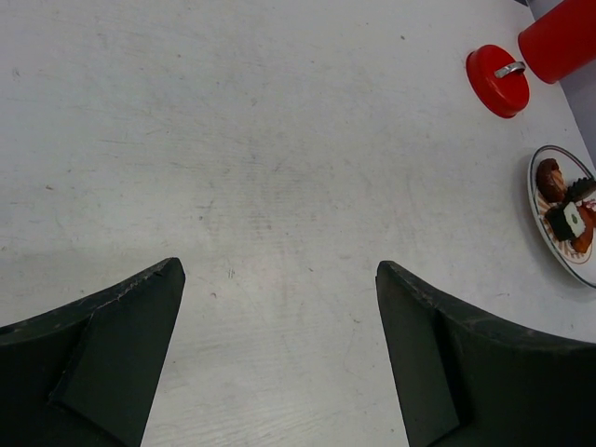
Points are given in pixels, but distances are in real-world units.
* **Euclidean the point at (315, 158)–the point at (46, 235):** 21.3cm
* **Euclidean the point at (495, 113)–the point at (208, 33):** 40.0cm
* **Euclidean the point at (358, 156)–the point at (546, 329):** 29.7cm
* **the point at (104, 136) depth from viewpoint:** 24.9cm
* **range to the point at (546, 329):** 41.1cm
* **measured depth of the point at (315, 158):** 32.9cm
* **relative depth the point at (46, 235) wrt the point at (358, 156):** -13.8cm
